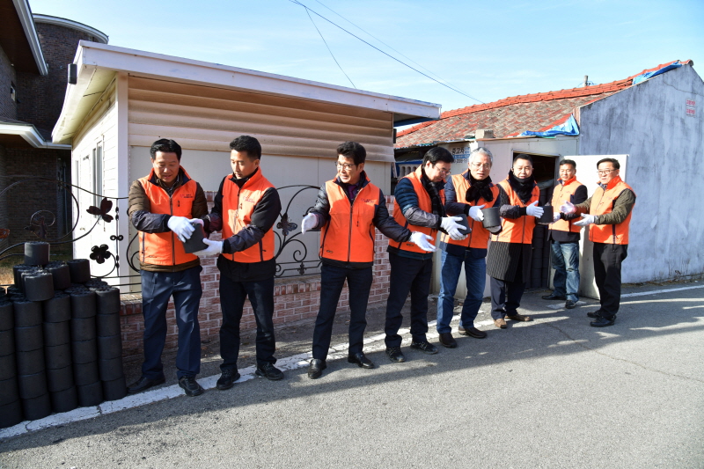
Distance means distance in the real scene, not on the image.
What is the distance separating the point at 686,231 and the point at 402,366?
8.97m

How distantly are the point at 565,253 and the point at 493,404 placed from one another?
12.5 feet

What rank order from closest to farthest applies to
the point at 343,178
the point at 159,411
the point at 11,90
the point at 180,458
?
the point at 180,458 < the point at 159,411 < the point at 343,178 < the point at 11,90

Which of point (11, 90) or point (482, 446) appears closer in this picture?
point (482, 446)

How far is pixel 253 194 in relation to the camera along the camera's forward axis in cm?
346

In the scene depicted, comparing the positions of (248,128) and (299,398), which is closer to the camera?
(299,398)

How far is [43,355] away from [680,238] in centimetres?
1120

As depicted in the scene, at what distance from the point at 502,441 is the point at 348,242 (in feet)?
5.93

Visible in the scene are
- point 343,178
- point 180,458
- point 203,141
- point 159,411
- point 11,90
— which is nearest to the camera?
point 180,458

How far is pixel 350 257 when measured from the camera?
12.3 ft

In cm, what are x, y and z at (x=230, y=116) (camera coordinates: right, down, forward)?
(-149, -144, 555)

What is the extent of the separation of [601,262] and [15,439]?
5.76 m

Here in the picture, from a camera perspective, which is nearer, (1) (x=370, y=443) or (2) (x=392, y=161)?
(1) (x=370, y=443)

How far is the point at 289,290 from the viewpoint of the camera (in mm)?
5164

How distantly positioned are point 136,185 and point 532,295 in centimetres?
584

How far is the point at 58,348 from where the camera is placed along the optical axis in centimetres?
305

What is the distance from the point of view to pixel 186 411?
316 cm

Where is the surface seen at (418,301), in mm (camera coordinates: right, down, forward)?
(638, 642, 4355)

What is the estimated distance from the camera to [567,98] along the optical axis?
32.6ft

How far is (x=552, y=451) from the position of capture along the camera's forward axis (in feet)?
9.03

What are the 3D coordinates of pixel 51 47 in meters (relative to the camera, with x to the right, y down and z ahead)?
(-11.12, -6.90, 16.78)

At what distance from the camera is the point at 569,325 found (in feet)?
17.8

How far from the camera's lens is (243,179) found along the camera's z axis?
355 centimetres
